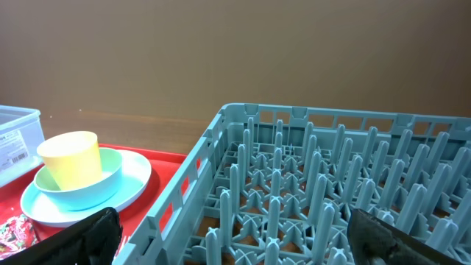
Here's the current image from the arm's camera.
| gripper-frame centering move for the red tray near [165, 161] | Left 13.5cm and down 17.7cm |
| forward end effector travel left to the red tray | 33.0cm |
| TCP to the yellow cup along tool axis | 21.3cm |
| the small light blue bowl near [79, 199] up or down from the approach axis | Down |
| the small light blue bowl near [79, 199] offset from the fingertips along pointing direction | 17.9cm |
